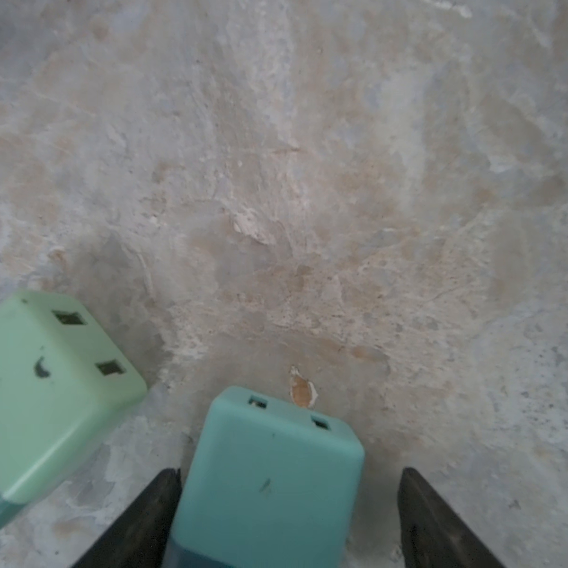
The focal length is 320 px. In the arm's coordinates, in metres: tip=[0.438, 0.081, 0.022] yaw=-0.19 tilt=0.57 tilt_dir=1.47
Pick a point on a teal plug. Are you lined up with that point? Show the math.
Teal plug: pixel (271, 457)
Where the gripper would land: (277, 488)
Error right in the image ≈ 0.000 m
Error up in the image ≈ 0.015 m
Image right, in the arm's axes = (cos(yaw), sin(yaw)) = (cos(-0.19), sin(-0.19)) = (0.982, -0.189)
Image up, in the arm's axes = (-sin(yaw), cos(yaw)) = (0.189, 0.982)
Move = error right × image right + error up × image up = 0.000 × (0.982, -0.189) + 0.015 × (0.189, 0.982) = (0.003, 0.015) m
Target = tip + move = (0.438, 0.081) + (0.003, 0.015) = (0.441, 0.096) m
Distance to move = √(0.003² + 0.015²) = 0.015 m
Lined up (within 0.02 m)? 0.015 < 0.02, so yes
